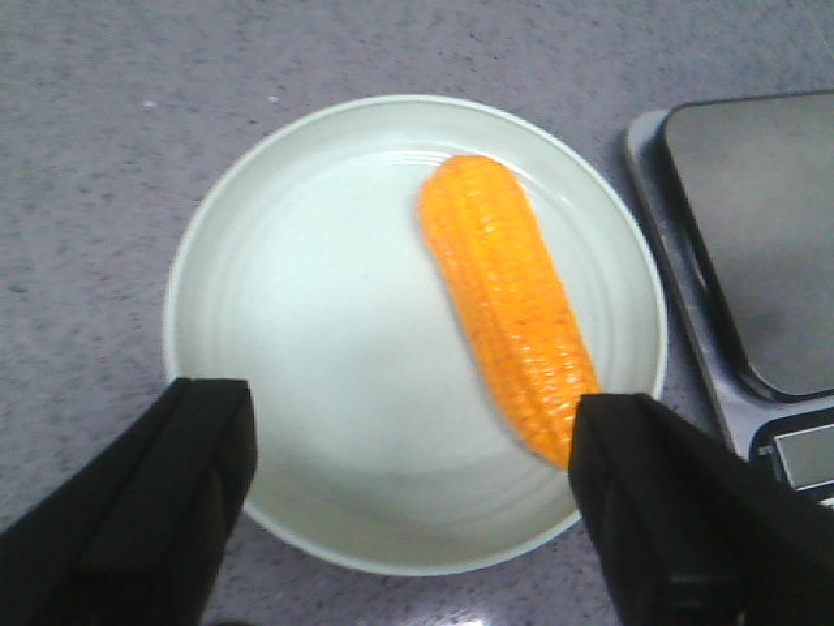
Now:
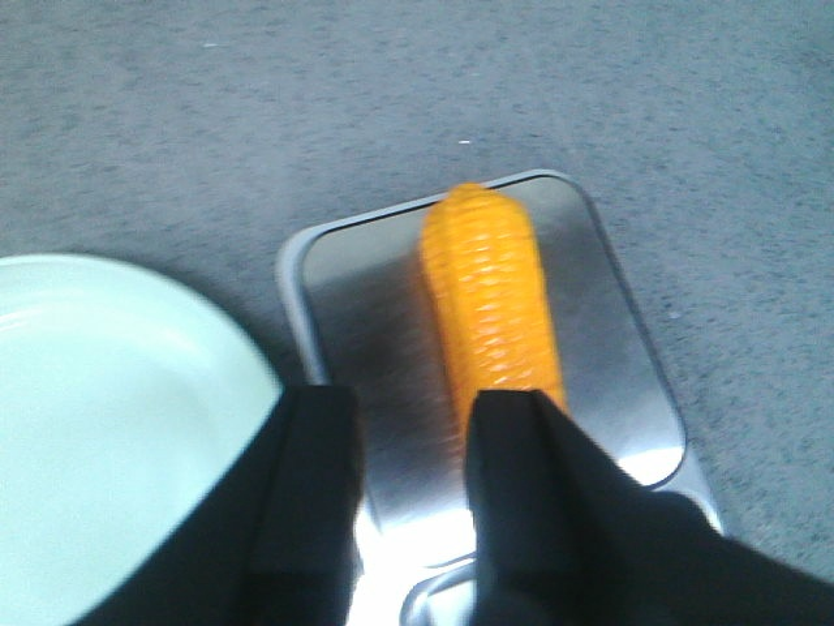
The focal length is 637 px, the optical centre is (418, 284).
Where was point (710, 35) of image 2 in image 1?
out of view
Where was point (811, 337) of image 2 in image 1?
out of view
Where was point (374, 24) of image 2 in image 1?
out of view
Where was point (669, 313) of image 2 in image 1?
out of view
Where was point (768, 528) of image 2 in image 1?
out of view
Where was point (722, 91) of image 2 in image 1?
out of view
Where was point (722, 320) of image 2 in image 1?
out of view
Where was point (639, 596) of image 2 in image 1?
on the gripper
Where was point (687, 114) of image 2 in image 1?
out of view
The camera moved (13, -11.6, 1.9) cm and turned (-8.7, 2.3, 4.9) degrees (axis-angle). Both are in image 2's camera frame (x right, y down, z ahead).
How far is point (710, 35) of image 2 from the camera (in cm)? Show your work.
In image 1: out of view, so can't triangulate
Depth ≈ 36.4 cm
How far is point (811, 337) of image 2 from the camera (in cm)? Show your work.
In image 1: out of view, so can't triangulate
Depth ≈ 32.5 cm
